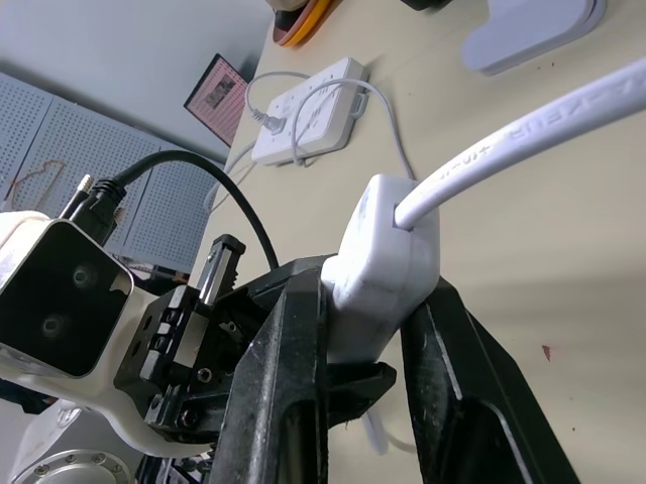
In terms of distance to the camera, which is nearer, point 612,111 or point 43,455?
point 612,111

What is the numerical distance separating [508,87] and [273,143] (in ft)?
1.04

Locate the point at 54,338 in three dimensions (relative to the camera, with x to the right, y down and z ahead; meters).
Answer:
(-0.085, 0.031, 0.127)

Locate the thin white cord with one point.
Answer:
(525, 132)

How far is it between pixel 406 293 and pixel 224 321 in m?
0.10

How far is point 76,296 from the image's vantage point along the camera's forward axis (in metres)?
0.14

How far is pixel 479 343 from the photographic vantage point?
0.213 ft

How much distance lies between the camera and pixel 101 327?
0.463 ft

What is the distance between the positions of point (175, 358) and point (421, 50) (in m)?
0.31

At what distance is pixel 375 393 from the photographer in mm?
95

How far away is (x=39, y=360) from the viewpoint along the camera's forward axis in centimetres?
12.3

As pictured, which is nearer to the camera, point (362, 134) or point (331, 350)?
point (331, 350)

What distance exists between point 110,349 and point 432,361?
130 millimetres

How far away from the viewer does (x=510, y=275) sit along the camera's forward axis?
0.19 metres

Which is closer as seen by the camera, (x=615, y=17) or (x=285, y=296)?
(x=285, y=296)

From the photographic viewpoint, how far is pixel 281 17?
65.4 centimetres

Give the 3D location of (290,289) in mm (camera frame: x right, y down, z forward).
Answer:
(-5, 9, 76)

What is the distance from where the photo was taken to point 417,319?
73mm
